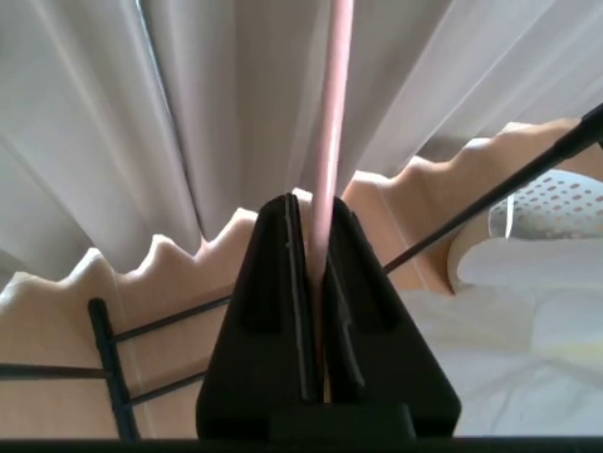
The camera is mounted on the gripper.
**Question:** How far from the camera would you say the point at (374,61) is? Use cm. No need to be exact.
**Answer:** 70 cm.

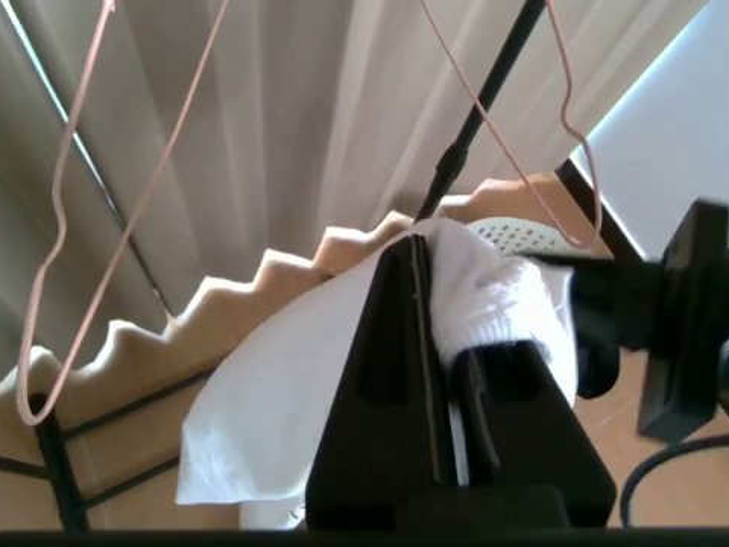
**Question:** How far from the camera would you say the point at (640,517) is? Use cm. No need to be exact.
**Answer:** 132 cm.

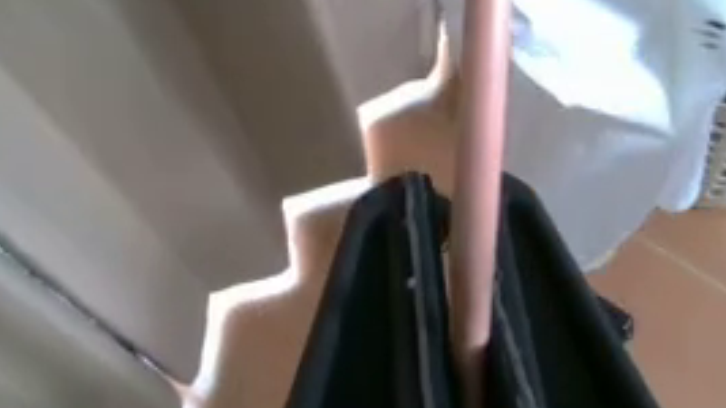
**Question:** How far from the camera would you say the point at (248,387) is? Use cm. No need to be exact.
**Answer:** 127 cm.

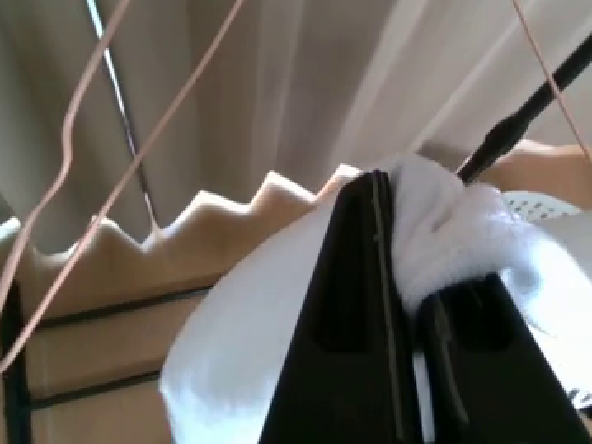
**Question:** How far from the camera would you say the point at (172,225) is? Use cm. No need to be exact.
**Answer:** 138 cm.

